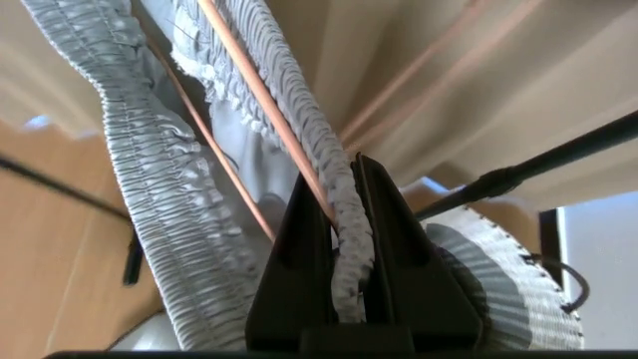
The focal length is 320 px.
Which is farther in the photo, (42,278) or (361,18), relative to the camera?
(42,278)

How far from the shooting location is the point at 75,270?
37.55 inches

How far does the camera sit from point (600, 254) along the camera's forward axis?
0.938 m

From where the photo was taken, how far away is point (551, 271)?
2.442 feet

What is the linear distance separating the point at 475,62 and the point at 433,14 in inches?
5.88

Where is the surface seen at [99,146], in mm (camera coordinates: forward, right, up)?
(1036, -709, 115)

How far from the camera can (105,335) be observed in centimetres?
93.1

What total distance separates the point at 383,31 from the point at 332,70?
129mm

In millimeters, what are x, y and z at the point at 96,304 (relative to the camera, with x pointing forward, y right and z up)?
(944, -655, -362)

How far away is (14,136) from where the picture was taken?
997 mm

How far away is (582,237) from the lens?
99.3 centimetres

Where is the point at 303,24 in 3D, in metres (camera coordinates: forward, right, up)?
(0.515, -0.024, 0.251)

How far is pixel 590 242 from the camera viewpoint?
38.17 inches

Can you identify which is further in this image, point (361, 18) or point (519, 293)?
point (519, 293)

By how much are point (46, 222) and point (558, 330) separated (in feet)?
4.616

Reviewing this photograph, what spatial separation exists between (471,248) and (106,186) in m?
1.103

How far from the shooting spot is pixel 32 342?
35.52 inches

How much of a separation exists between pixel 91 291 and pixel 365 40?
102.3 centimetres

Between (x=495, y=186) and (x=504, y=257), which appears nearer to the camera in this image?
(x=495, y=186)

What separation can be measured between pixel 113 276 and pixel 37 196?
1.128 feet

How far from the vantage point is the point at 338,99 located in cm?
71.7
